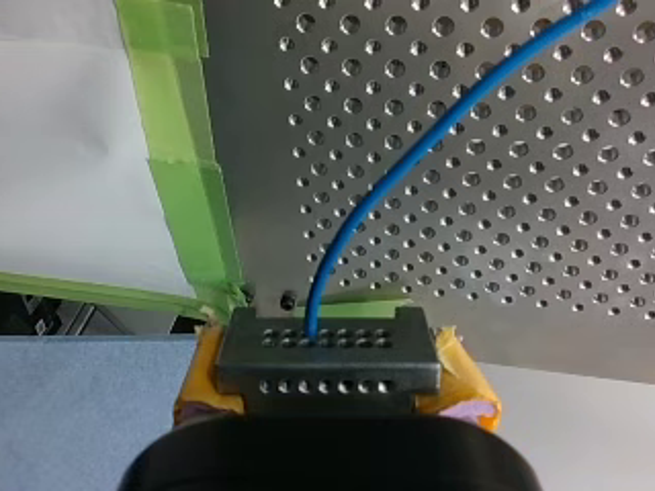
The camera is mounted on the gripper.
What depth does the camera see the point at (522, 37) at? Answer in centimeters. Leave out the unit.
26.5
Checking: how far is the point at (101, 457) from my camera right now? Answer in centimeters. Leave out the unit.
53.5
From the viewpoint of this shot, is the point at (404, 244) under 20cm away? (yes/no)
no
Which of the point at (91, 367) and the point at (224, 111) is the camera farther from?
point at (91, 367)
